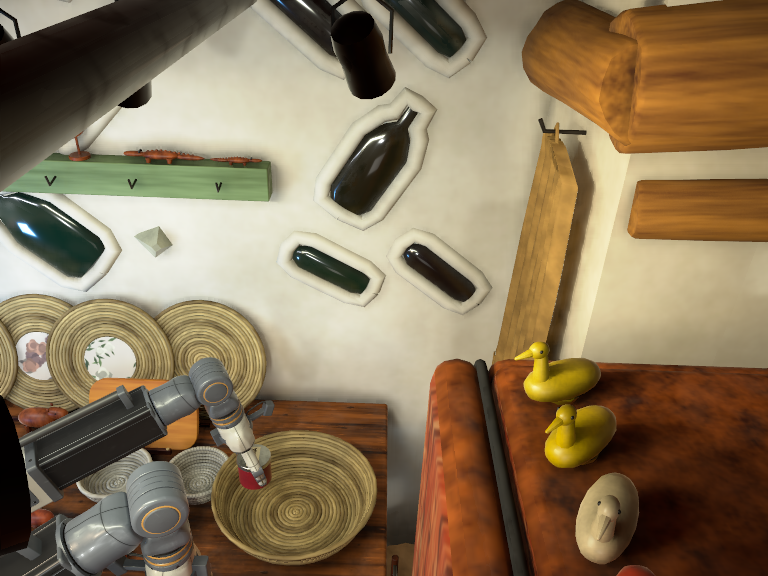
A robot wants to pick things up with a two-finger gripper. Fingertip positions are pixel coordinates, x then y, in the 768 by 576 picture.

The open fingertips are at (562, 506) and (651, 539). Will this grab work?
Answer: Yes

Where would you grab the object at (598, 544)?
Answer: [[569, 499], [647, 537]]

